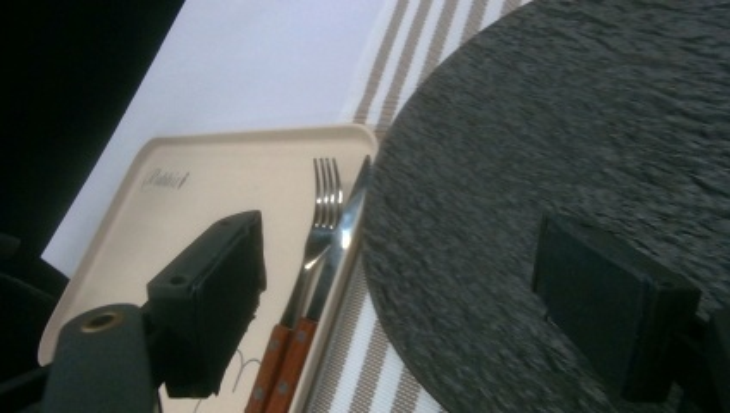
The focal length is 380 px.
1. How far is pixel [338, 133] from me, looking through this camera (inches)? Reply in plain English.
The camera depth at pixel [338, 133] is 10.4 inches.
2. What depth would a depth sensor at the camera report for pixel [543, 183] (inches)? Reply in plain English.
From the look of it, pixel [543, 183] is 6.5 inches from the camera.
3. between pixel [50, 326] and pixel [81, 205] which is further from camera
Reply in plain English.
Measured from the camera, the farther of pixel [50, 326] and pixel [81, 205] is pixel [81, 205].
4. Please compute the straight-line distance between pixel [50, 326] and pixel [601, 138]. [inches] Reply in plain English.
Between pixel [50, 326] and pixel [601, 138], the distance is 20.7 inches.
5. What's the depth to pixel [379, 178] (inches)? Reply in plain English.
From the lens, pixel [379, 178] is about 8.0 inches away.
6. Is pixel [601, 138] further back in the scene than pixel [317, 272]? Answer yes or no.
no
